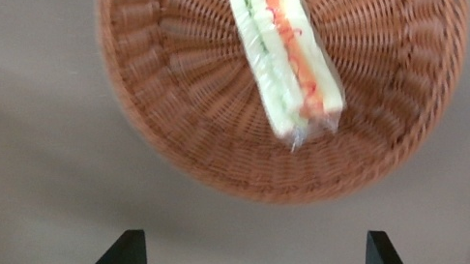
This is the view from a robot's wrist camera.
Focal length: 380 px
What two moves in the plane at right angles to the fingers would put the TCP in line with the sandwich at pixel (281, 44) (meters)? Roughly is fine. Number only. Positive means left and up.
(-0.01, +0.08)
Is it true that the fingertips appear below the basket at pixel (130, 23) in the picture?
Yes.
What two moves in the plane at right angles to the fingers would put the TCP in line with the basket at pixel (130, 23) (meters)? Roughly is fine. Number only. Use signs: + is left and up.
(+0.12, +0.10)
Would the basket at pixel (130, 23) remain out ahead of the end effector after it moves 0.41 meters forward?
No.
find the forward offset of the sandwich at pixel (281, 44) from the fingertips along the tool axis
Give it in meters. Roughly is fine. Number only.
0.11
